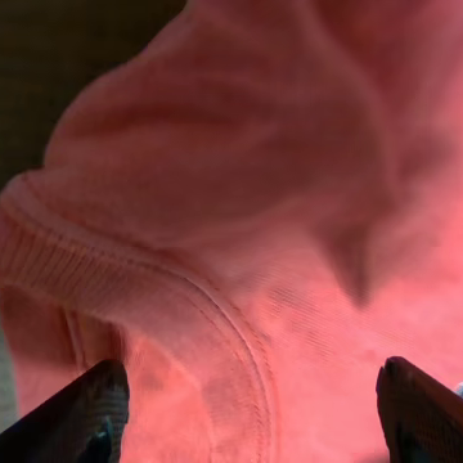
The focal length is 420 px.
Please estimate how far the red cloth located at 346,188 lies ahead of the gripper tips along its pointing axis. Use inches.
0.8 inches more.
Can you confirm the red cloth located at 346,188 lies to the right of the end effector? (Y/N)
Y
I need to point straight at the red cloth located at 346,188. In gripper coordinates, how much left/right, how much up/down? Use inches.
Shift 0.9 inches to the right and 1.5 inches up.
